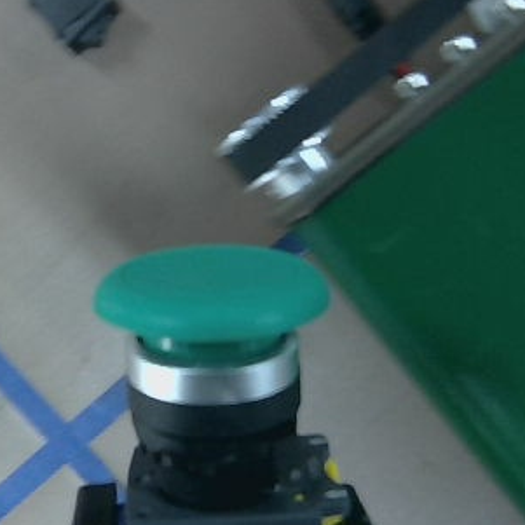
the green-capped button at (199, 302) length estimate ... 4.1 cm
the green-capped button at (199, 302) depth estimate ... 13.7 cm
